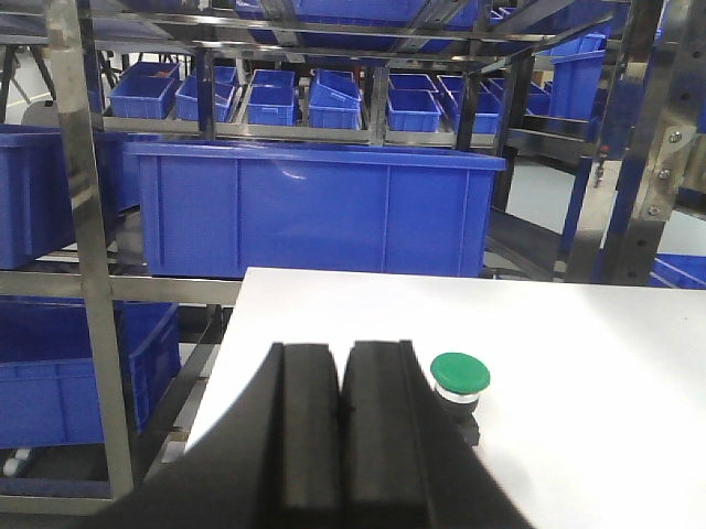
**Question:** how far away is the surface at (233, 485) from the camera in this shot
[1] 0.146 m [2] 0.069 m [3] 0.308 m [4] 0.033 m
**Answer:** 2

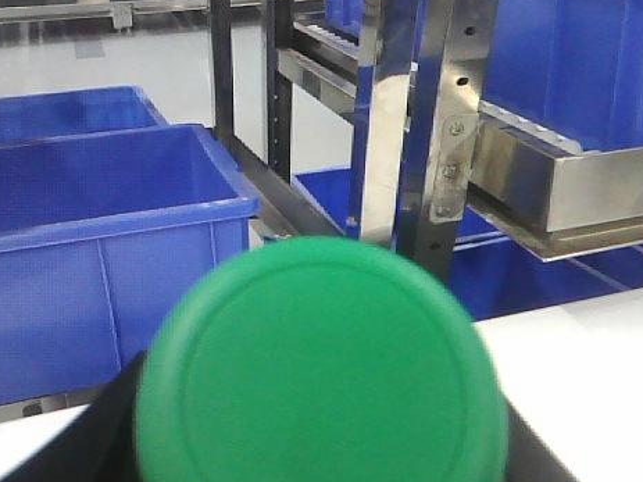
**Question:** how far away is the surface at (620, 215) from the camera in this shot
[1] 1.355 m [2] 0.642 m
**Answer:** 2

